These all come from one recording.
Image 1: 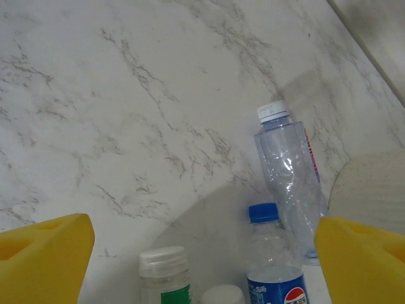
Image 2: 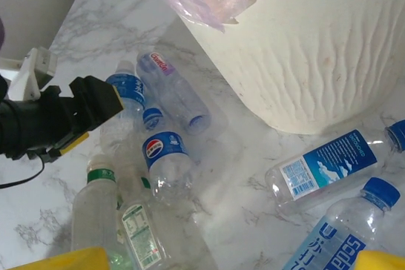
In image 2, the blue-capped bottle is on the right.
